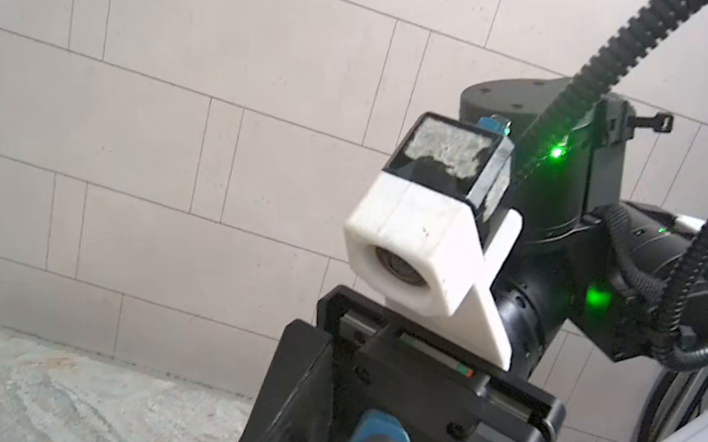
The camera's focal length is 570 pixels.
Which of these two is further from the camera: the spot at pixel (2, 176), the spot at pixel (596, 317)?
the spot at pixel (2, 176)
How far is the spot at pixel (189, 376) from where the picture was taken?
74.7 cm
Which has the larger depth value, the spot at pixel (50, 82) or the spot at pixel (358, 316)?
the spot at pixel (50, 82)
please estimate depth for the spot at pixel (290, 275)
70.4 cm
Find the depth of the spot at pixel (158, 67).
63.9 cm
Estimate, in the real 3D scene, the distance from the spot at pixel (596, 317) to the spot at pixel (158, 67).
53.1 cm
